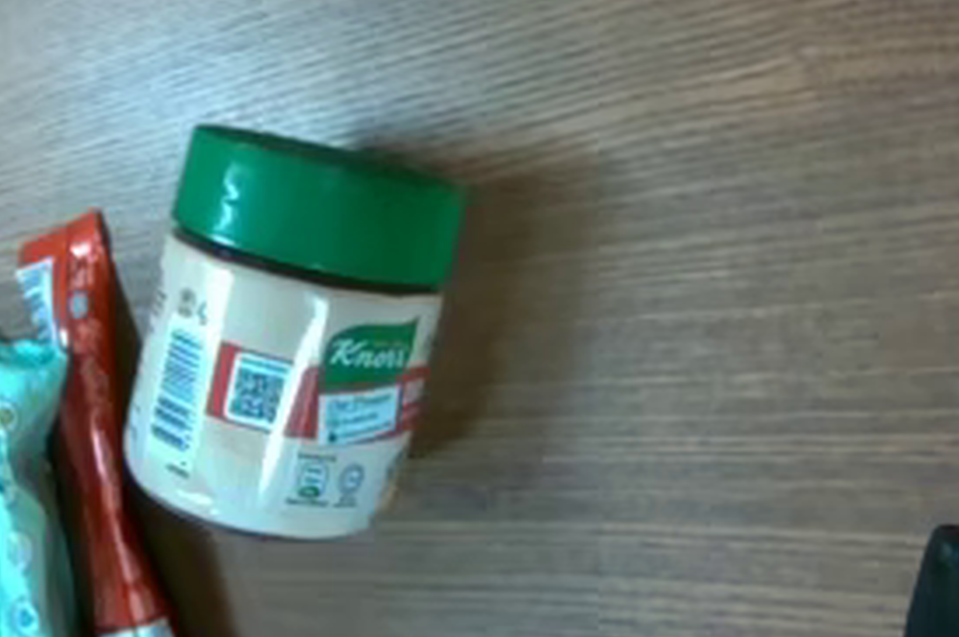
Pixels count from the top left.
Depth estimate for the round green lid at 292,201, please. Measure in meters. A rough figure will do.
0.24 meters
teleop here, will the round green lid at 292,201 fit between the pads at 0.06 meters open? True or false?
True
